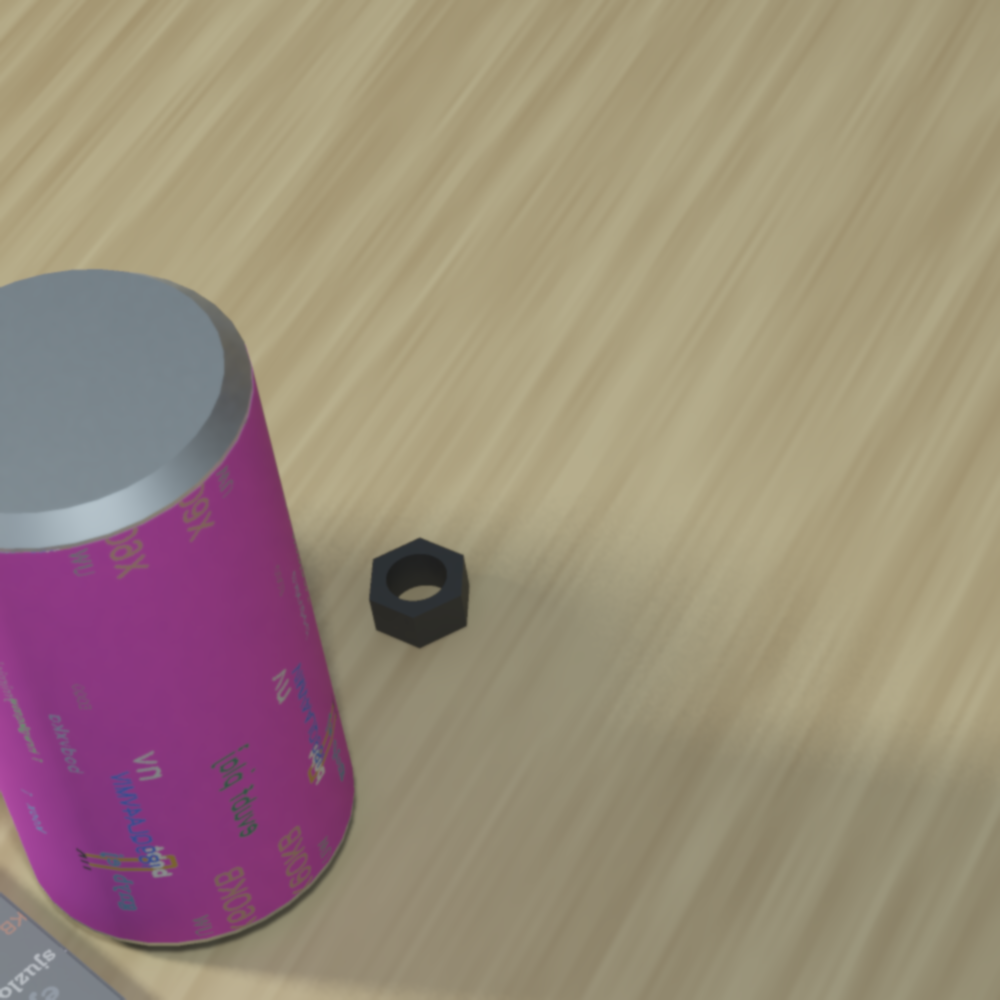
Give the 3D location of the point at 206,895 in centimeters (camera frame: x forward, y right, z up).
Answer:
(54.3, -5.5, -7.4)

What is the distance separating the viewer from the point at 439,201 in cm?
69.7

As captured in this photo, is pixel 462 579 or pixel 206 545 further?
pixel 462 579

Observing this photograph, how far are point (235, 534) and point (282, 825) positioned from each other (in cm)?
7.5

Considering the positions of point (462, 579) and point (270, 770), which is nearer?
point (270, 770)

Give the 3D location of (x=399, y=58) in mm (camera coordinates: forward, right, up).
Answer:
(736, -25, 112)

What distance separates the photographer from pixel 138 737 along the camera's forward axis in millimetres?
507

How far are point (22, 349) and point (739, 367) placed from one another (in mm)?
202

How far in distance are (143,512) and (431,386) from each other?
189 millimetres

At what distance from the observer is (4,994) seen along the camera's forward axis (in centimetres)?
54.3

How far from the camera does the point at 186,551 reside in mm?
483

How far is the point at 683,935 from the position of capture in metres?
0.547

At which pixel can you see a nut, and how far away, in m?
(413, 573), 0.611 m

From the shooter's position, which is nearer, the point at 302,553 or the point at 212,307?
the point at 212,307

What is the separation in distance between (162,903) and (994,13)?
32.3 centimetres

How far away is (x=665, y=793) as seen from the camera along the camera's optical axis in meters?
0.570

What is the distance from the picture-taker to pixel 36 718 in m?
0.506

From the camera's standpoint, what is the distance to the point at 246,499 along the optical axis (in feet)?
1.613
